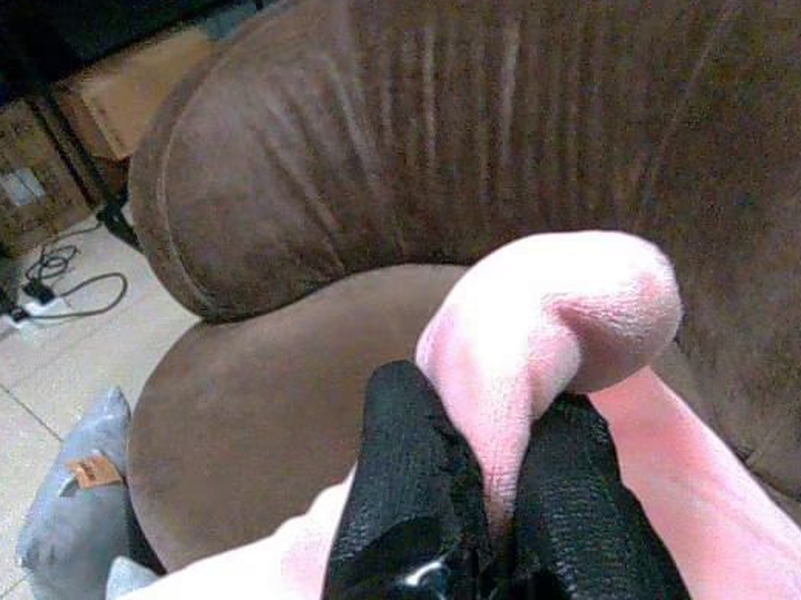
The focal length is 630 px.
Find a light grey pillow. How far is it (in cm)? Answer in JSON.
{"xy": [74, 531], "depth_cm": 64.7}
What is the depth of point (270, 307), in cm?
83.5
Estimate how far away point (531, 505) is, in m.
0.06
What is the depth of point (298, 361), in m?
0.71
